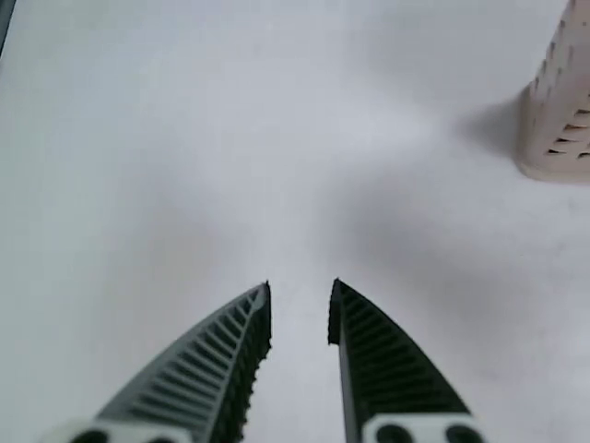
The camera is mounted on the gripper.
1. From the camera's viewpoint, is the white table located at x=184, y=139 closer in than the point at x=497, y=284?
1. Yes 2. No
2
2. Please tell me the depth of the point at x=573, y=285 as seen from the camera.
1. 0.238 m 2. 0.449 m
1
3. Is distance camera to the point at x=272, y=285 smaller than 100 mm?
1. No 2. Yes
1
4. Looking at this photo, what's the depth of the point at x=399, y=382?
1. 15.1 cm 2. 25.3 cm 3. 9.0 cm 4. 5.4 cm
3
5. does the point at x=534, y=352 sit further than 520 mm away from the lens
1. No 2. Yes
1
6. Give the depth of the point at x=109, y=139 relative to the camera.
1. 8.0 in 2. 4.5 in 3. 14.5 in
3
